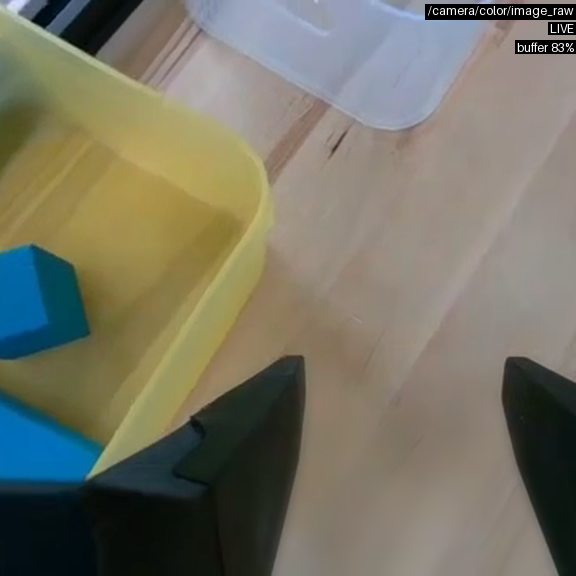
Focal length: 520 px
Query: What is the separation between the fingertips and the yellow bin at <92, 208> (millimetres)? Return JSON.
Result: {"estimate_mm": 159}
